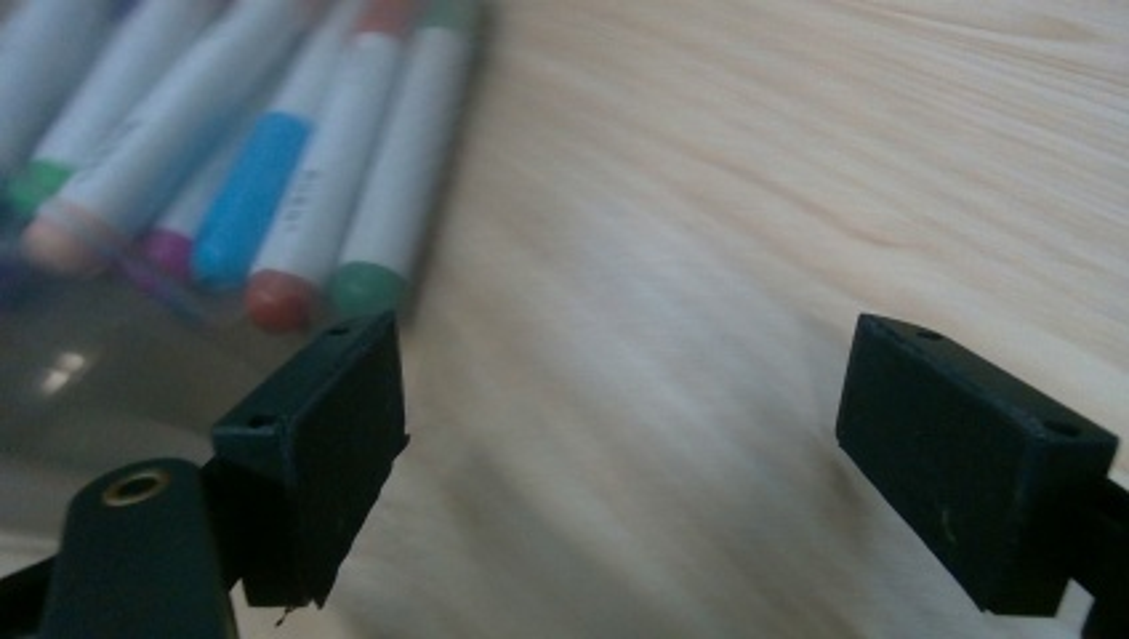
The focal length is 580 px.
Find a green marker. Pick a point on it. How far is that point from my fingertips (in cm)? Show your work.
Where the fingertips would meet: pixel (609, 352), depth ≈ 11.2 cm
Green marker: pixel (398, 198), depth ≈ 14.7 cm
Ahead = object depth − fingertip depth = 14.7 − 11.2 = 3.5 cm
Right of the fingertips ≈ -5.1 cm
Down from the fingertips ≈ -3.7 cm
Total distance = √(ahead² + right² + down²) = √(3.5² + (-5.1)² + (-3.7)²) = 7.2 cm
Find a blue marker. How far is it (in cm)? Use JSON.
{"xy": [238, 219], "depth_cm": 14.0}
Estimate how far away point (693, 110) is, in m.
0.16
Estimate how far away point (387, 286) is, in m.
0.14
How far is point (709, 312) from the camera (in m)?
0.13
